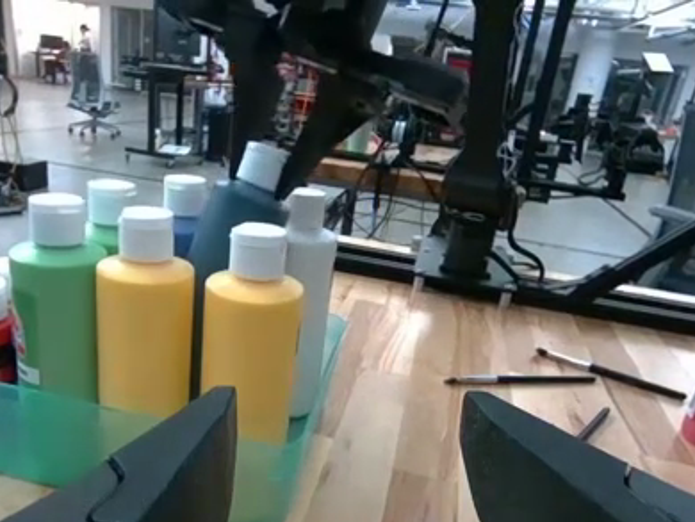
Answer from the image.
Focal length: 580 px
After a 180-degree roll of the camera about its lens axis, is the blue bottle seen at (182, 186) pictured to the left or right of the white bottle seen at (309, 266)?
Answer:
Right
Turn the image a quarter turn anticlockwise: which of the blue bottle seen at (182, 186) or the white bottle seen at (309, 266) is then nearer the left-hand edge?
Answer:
The blue bottle
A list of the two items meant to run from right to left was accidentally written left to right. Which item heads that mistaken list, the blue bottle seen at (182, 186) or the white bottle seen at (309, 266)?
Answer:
The blue bottle
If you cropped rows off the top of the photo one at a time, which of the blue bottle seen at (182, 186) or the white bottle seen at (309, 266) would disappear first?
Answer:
The blue bottle
